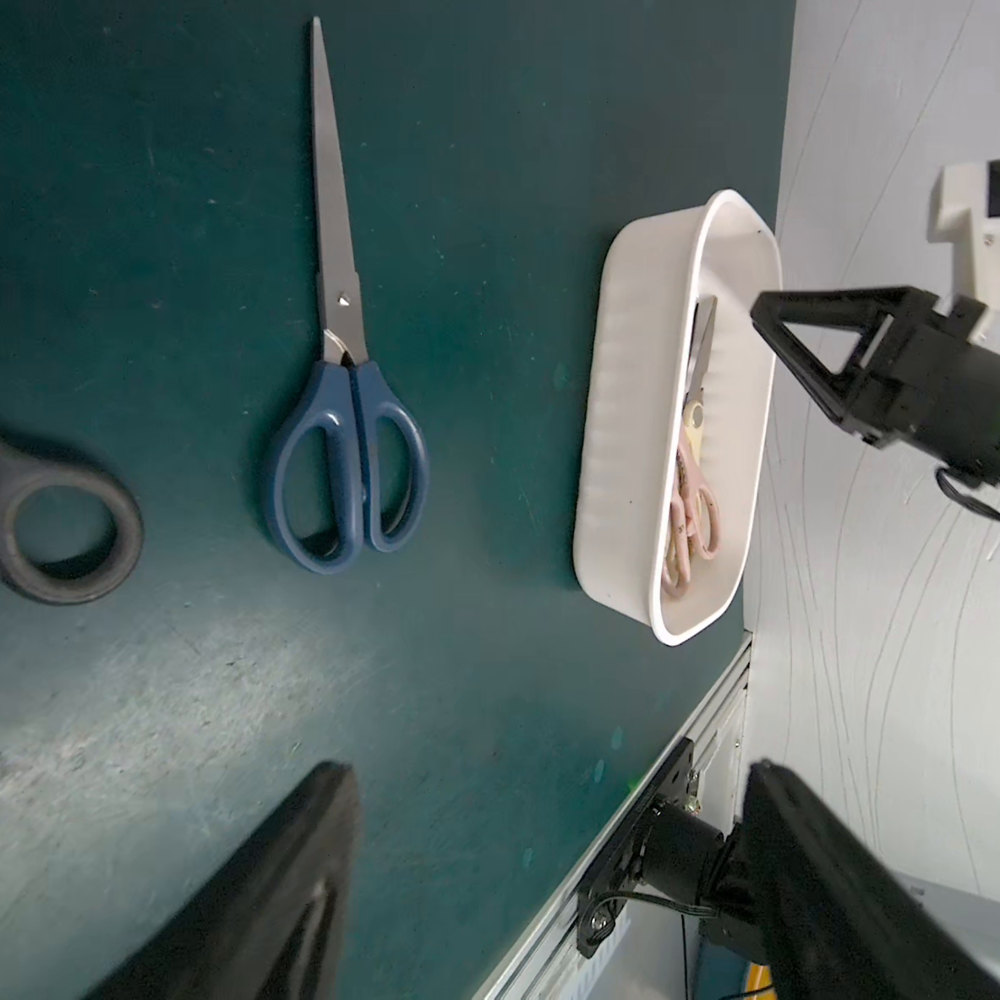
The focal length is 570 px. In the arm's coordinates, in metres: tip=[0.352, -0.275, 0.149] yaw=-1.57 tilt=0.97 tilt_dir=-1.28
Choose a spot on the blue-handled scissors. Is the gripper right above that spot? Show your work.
Blue-handled scissors: at (345, 406)
Where the gripper would land: (184, 590)
Error right in the image ≈ 0.053 m
Error up in the image ≈ 0.048 m
Image right, in the arm's axes = (cos(yaw), sin(yaw)) = (cos(-1.57), sin(-1.57)) = (0.001, -1.000)
Image up, in the arm's axes = (-sin(yaw), cos(yaw)) = (1.000, 0.001)
Move = error right · image right + error up · image up = 0.053 · (0.001, -1.000) + 0.048 · (1.000, 0.001) = (0.048, -0.053) m
New position = tip + move = (0.352, -0.275) + (0.048, -0.053) = (0.400, -0.328) m
Length of the move = √(0.048² + (-0.053)²) = 0.072 m
Lined up (within 0.02 m)? 0.072 ≥ 0.02, so no
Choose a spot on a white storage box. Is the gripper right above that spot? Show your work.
White storage box: at (660, 279)
Where the gripper would land: (184, 590)
Error right in the image ≈ 0.226 m
Error up in the image ≈ 0.098 m
Image right, in the arm's axes = (cos(yaw), sin(yaw)) = (cos(-1.57), sin(-1.57)) = (0.001, -1.000)
Image up, in the arm's axes = (-sin(yaw), cos(yaw)) = (1.000, 0.001)
Move = error right · image right + error up · image up = 0.226 · (0.001, -1.000) + 0.098 · (1.000, 0.001) = (0.098, -0.226) m
New position = tip + move = (0.352, -0.275) + (0.098, -0.226) = (0.450, -0.501) m
Length of the move = √(0.098² + (-0.226)²) = 0.246 m
Lined up (within 0.02 m)? 0.246 ≥ 0.02, so no
